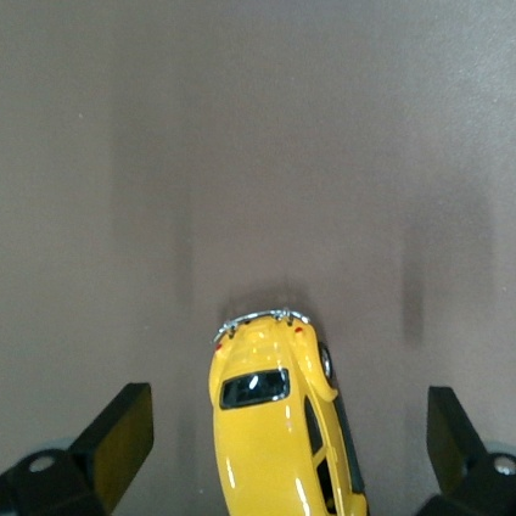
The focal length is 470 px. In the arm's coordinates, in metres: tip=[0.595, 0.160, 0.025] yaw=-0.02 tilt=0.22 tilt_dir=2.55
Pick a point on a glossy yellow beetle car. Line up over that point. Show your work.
Glossy yellow beetle car: pixel (279, 431)
Where the gripper would land: (294, 397)
Offset right in the picture ~ -0.003 m
Offset up in the picture ~ -0.008 m
Picture right, in the arm's axes = (cos(yaw), sin(yaw)) = (cos(-0.02), sin(-0.02)) = (1.000, -0.020)
Picture up, in the arm's axes = (-sin(yaw), cos(yaw)) = (0.020, 1.000)
Move = offset right * picture right + offset up * picture up = -0.003 * (1.000, -0.020) + (-0.008) * (0.020, 1.000) = (-0.003, -0.008) m
New position = tip + move = (0.595, 0.160) + (-0.003, -0.008) = (0.592, 0.152) m
Length of the move = sqrt((-0.003)**2 + (-0.008)**2) = 0.009 m
Lined up already (within 0.02 m)? 0.009 < 0.02, so yes
